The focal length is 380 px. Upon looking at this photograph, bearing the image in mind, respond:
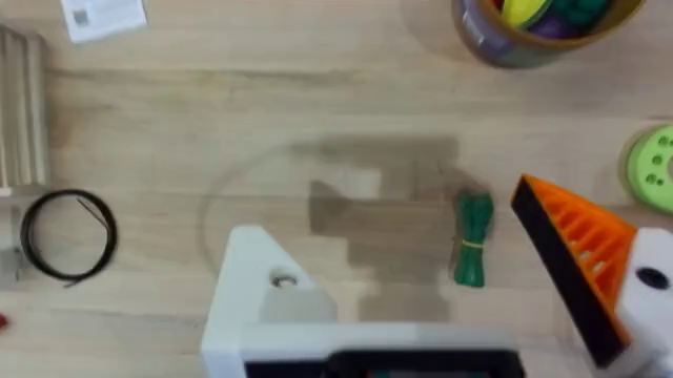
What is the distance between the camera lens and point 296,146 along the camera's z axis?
427 mm

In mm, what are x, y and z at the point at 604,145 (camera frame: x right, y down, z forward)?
(284, -50, 402)

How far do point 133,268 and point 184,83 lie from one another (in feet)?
0.716

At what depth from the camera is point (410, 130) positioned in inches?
16.48

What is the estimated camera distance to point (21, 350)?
0.433 metres

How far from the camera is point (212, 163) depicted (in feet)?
1.418

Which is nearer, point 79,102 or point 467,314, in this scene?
point 467,314

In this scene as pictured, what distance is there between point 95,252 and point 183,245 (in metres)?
0.102

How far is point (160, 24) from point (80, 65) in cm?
10.7

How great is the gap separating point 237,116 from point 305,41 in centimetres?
11.6

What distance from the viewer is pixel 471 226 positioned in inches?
15.37

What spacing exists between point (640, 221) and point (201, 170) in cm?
47.0

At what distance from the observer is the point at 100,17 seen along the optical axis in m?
0.460

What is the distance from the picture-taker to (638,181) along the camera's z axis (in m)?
0.381

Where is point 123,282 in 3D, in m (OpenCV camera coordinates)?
(-0.235, 0.101, 0.429)

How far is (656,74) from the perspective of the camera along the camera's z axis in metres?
0.405

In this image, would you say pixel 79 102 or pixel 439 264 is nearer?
pixel 439 264

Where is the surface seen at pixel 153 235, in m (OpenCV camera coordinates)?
(-0.203, 0.048, 0.430)

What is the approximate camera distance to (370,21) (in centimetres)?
43.4

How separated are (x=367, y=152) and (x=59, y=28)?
402 millimetres
